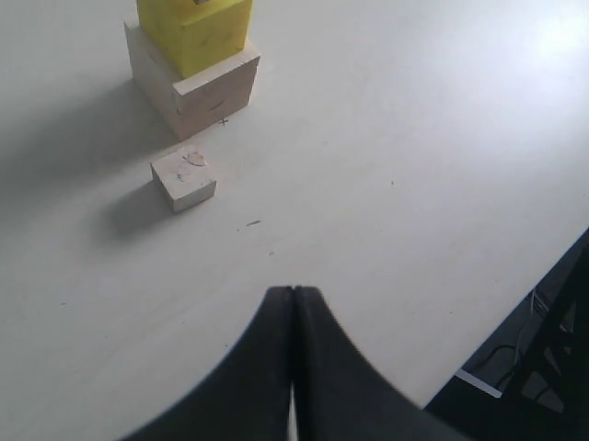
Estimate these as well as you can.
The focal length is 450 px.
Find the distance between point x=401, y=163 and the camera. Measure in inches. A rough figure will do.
~18 inches.
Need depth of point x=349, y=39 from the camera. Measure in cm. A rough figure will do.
~51 centimeters.
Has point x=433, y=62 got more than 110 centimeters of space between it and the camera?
No.
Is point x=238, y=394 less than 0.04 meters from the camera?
No.
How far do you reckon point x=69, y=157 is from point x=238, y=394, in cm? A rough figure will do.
~38 centimeters.
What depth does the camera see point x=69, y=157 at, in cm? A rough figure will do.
~39 centimeters.
